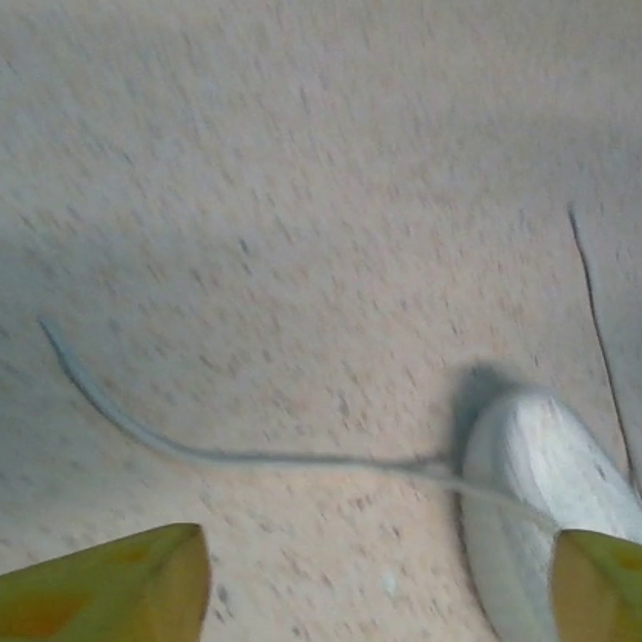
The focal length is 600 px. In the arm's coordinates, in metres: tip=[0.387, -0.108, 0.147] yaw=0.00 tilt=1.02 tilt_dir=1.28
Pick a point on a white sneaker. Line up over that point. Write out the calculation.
White sneaker: at (531, 448)
Going straight down, the gripper lands at: (212, 605)
Offset right in the picture ≈ 0.117 m
Offset up in the picture ≈ 0.063 m
Picture right, in the arm's axes = (cos(yaw), sin(yaw)) = (cos(0.00), sin(0.00)) = (1.000, 0.000)
Picture up, in the arm's axes = (-sin(yaw), cos(yaw)) = (0.000, 1.000)
Move = offset right * picture right + offset up * picture up = 0.117 * (1.000, 0.000) + 0.063 * (0.000, 1.000) = (0.117, 0.063) m
New position = tip + move = (0.387, -0.108) + (0.117, 0.063) = (0.504, -0.045) m
Length of the move = sqrt(0.117^2 + 0.063^2) = 0.133 m
Lined up already (within 0.02 m)? 0.133 >= 0.02, so no
